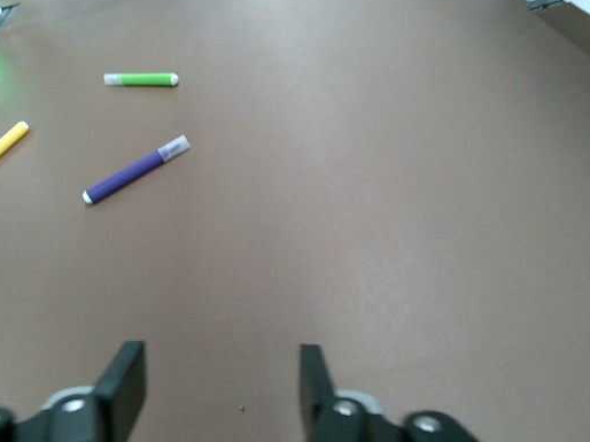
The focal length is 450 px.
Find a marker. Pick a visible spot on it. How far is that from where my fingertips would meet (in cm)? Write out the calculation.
Where the fingertips would meet: at (224, 366), depth ~ 16.4 cm
Marker: at (171, 150), depth ~ 51.0 cm
Ahead = object depth - fingertip depth = 51.0 - 16.4 = 34.6 cm
Right of the fingertips ~ -8.4 cm
Down from the fingertips ~ -12.2 cm
Total distance = sqrt(ahead**2 + right**2 + down**2) = sqrt(34.6**2 + (-8.4)**2 + (-12.2)**2) = 37.6 cm
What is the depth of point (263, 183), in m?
0.447
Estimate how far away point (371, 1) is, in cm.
64.2
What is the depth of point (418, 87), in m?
0.486
